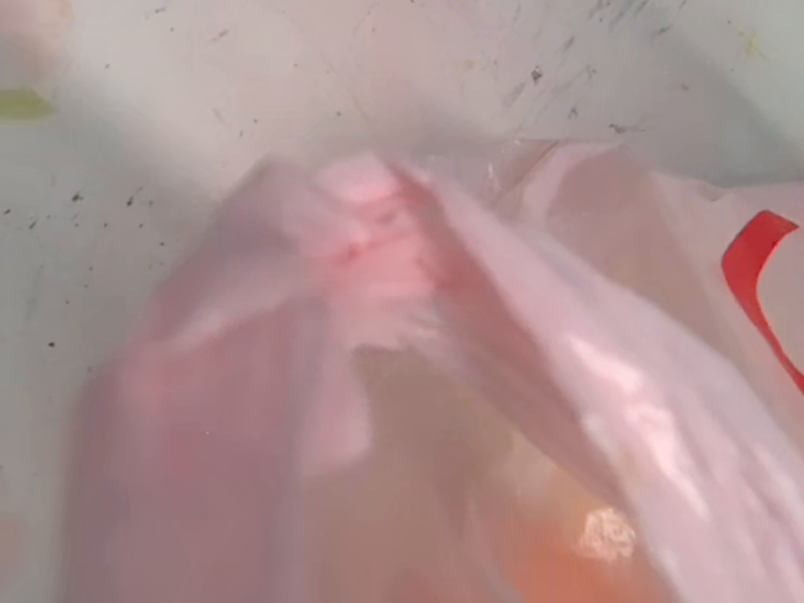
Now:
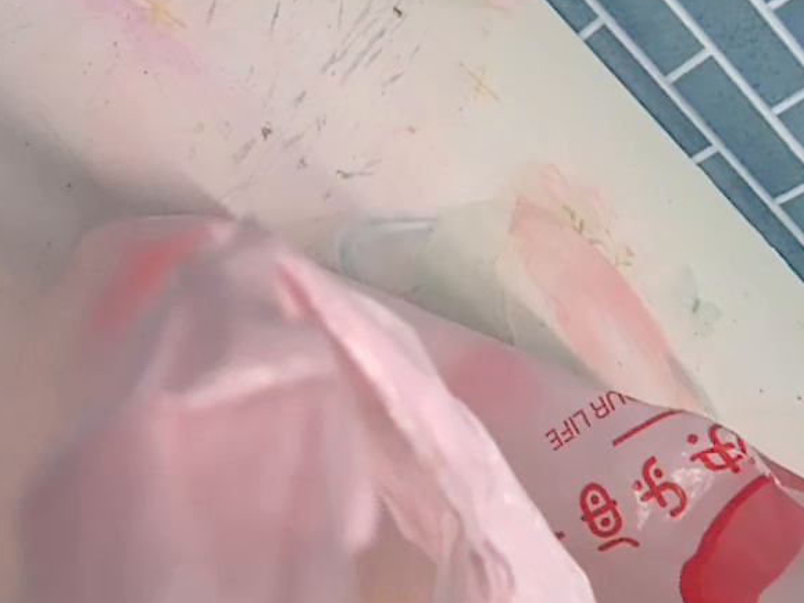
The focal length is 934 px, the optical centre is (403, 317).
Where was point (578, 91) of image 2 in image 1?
out of view
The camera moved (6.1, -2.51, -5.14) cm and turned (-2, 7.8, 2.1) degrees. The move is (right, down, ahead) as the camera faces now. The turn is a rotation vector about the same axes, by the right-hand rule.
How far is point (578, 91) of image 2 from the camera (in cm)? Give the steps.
Same point in image 1: out of view, so can't triangulate
Depth ≈ 60.9 cm
